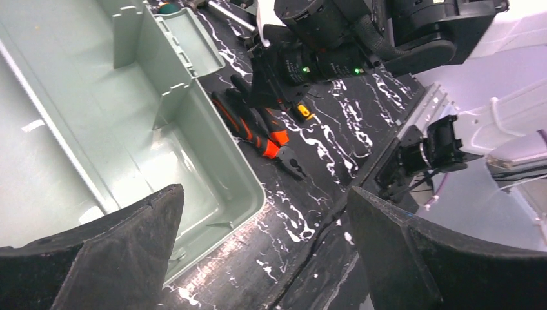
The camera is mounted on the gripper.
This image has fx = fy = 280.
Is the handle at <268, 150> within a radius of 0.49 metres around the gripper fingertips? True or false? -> true
